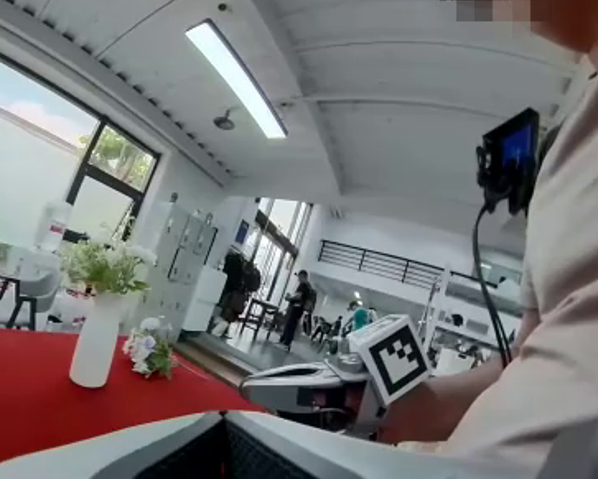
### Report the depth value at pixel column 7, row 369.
0.8 feet

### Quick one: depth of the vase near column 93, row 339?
1.3 feet

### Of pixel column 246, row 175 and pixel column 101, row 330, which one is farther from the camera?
Pixel column 246, row 175

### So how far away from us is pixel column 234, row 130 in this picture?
9.8 feet

